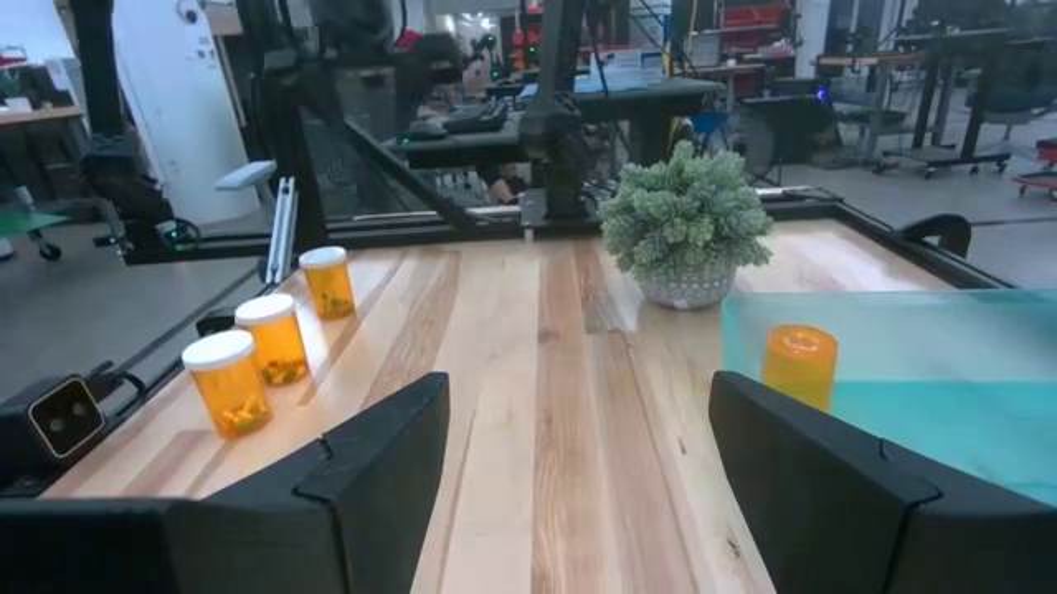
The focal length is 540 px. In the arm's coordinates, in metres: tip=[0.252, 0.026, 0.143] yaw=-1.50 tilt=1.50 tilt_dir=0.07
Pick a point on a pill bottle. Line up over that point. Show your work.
Pill bottle: at (218, 355)
Where the gripper would land: below the picture
Offset right in the picture: about -0.220 m
Offset up in the picture: about 0.216 m
Picture right, in the arm's axes = (cos(yaw), sin(yaw)) = (cos(-1.50), sin(-1.50)) = (0.071, -0.997)
Picture up, in the arm's axes = (-sin(yaw), cos(yaw)) = (0.997, 0.071)
Move = offset right * picture right + offset up * picture up = -0.220 * (0.071, -0.997) + 0.216 * (0.997, 0.071) = (0.200, 0.235) m
Target = tip + move = (0.252, 0.026) + (0.200, 0.235) = (0.452, 0.261) m
Distance to move = sqrt(0.200^2 + 0.235^2) = 0.309 m
Already lined up (within 0.02 m)? 0.309 >= 0.02, so no
